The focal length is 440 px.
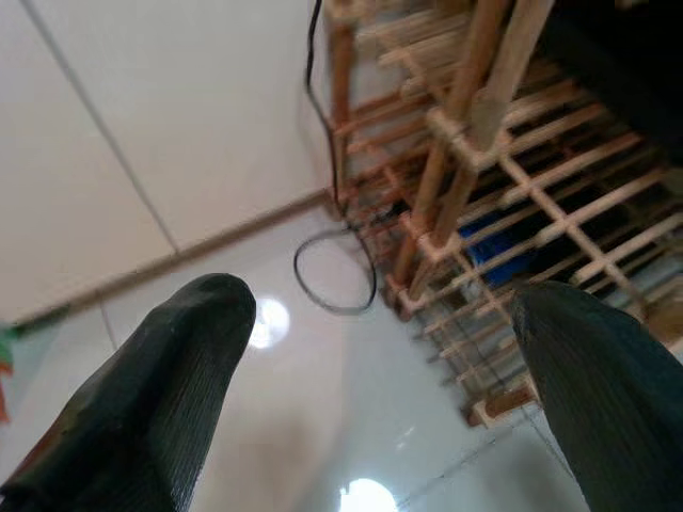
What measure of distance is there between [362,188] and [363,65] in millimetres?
233

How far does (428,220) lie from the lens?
552 millimetres

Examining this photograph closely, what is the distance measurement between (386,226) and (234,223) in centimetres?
27.4

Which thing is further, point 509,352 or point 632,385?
point 509,352

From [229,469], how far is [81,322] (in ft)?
1.33

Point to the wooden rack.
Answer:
[503,203]

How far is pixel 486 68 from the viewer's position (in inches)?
13.47

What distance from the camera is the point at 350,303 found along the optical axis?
32.83 inches

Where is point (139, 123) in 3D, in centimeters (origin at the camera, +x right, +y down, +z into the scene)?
(-26.4, -16.8, 52.7)

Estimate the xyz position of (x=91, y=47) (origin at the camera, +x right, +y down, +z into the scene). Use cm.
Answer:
(-26.9, -21.8, 43.6)

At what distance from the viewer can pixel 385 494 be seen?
69.1cm

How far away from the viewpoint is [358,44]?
52.6 cm

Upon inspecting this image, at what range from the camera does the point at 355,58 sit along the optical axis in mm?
548

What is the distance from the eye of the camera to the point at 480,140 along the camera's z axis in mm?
394

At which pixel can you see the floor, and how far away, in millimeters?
(319, 428), 733 millimeters

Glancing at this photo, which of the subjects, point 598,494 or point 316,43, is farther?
point 316,43

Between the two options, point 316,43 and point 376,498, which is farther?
point 376,498

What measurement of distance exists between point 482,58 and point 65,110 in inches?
17.53

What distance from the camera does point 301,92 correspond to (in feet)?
1.97
